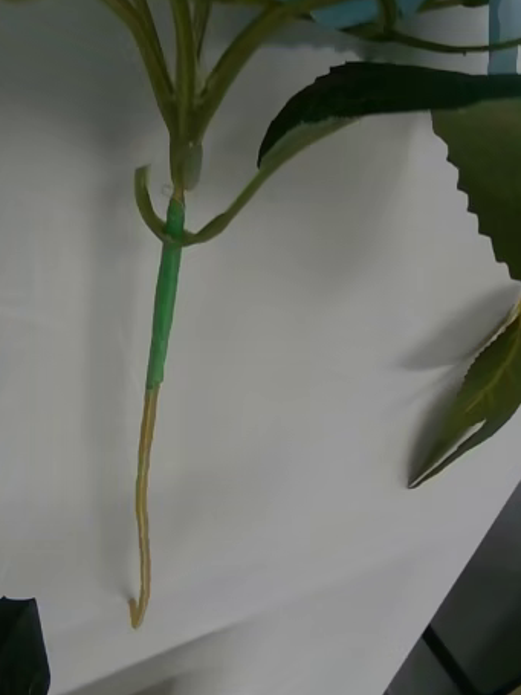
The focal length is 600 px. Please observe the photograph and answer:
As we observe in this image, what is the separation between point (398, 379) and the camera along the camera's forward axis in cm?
21.3

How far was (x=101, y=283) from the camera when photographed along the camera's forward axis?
13.0 centimetres

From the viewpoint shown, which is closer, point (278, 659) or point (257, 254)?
point (257, 254)

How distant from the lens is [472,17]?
133mm

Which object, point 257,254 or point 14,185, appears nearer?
point 14,185

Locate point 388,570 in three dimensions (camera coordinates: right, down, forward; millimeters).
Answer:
(69, 120, 327)

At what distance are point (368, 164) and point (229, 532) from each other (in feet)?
0.459

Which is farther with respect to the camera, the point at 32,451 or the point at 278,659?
the point at 278,659

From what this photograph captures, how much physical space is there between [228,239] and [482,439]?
0.157 meters

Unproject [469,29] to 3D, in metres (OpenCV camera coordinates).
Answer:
(0.049, -0.074, 0.135)

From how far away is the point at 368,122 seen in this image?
0.453 feet

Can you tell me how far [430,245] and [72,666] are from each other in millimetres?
195

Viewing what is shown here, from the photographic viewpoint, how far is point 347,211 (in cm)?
15.2

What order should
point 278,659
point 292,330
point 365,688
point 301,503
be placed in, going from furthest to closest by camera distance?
point 365,688 > point 278,659 > point 301,503 > point 292,330

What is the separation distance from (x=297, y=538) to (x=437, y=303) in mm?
116

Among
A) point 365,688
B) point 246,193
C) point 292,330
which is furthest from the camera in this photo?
point 365,688

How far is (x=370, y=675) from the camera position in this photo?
0.444m

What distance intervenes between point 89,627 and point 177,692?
100 millimetres

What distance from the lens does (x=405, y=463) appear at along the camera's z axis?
25.8cm

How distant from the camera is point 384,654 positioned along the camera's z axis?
0.429 metres

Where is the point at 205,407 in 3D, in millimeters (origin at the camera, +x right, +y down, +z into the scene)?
(-15, 17, 172)

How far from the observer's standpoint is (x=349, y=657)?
1.275ft

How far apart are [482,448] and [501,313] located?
0.095m
